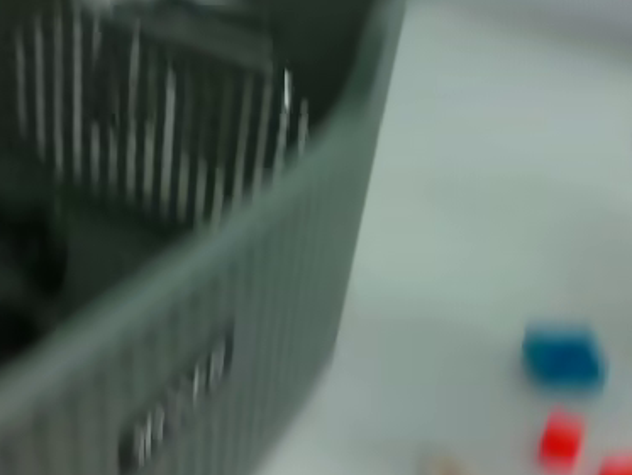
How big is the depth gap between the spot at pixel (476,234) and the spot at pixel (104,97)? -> 93 mm
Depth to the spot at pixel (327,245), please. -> 384 mm
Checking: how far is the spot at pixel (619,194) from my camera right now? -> 653 mm
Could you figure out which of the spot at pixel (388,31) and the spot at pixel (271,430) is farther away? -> the spot at pixel (271,430)
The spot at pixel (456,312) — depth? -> 526 mm
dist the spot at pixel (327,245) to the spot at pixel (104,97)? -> 173 mm
